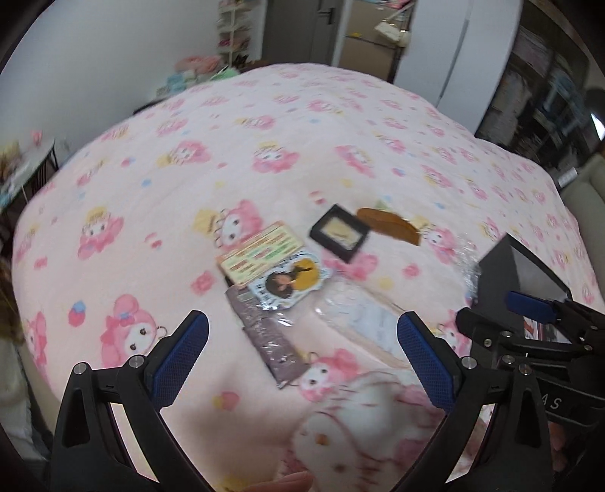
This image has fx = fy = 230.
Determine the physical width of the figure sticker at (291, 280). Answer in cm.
5.3
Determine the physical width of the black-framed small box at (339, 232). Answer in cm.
7.4
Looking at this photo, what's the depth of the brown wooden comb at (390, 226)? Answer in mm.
377
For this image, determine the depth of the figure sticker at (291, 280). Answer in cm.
29.0
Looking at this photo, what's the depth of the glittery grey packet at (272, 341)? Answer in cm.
24.5
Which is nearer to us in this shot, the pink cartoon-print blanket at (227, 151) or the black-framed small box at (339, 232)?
black-framed small box
